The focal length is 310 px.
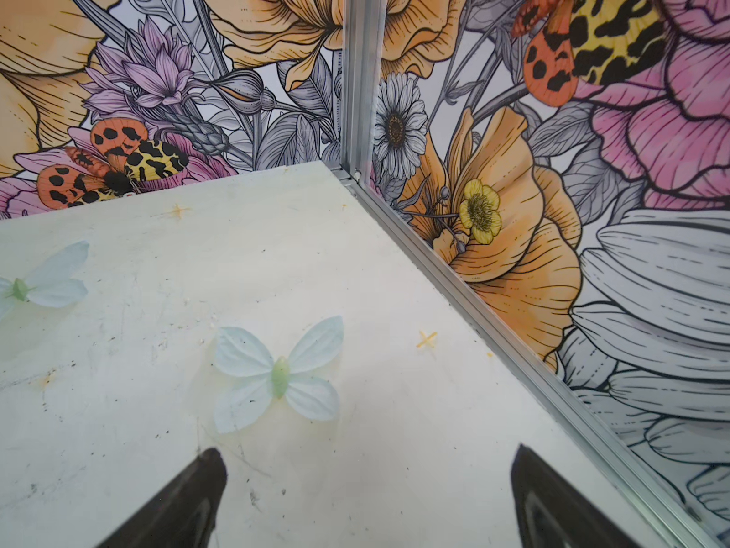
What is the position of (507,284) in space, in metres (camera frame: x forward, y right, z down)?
(0.333, 0.155, 0.012)

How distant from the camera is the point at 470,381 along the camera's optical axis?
9.58 inches

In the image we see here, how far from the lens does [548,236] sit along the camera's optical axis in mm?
279

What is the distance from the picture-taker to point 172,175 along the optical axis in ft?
1.319

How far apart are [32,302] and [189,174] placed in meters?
0.215

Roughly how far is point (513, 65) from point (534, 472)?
0.295m

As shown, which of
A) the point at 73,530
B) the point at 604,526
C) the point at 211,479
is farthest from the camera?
the point at 73,530

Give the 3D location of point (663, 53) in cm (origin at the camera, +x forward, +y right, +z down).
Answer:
(18.7, 17.8, -12.3)

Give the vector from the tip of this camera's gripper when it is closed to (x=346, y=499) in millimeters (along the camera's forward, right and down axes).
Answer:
(89, -13, 74)

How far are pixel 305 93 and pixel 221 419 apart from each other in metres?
0.391

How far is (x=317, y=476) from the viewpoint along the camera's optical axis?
0.190 metres

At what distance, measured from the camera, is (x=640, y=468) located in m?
0.252

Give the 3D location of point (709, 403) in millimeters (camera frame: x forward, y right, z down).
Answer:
(208, 239, 84)

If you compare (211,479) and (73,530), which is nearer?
(211,479)

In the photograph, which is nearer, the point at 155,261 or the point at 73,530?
the point at 73,530

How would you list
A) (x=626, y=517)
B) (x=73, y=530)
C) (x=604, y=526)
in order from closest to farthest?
(x=604, y=526), (x=73, y=530), (x=626, y=517)

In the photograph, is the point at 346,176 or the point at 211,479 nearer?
the point at 211,479

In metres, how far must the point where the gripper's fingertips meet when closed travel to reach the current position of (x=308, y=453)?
0.125

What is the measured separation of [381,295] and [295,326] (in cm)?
8.5

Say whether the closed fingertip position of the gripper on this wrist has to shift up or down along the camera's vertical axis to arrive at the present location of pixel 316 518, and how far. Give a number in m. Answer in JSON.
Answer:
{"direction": "down", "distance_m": 0.079}

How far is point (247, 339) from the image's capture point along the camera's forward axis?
0.827 ft

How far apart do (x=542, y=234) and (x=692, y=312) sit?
113mm

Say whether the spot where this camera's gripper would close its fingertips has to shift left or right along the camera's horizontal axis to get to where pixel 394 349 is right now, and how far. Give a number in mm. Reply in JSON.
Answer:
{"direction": "right", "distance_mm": 23}

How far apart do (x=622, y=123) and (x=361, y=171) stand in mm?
349

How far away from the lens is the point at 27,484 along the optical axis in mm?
175

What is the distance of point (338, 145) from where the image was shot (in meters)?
0.500

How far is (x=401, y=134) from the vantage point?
0.420 meters
